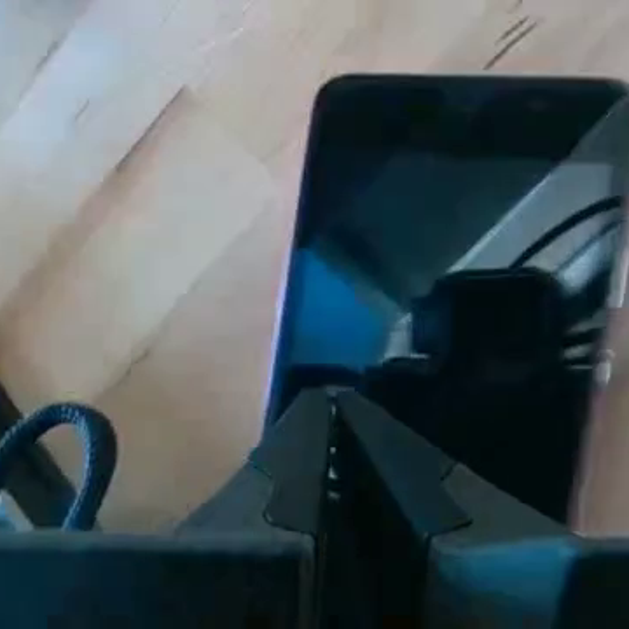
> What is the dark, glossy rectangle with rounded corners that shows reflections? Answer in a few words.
A black smartphone, lying face up
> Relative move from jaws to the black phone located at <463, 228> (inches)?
1.4 inches right, 1.2 inches up and 1.5 inches forward from the fingertips.
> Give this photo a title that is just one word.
Reflection
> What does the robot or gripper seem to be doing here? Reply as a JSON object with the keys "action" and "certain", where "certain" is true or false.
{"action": "reaching toward an object on a surface, perhaps to pick it up", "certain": false}
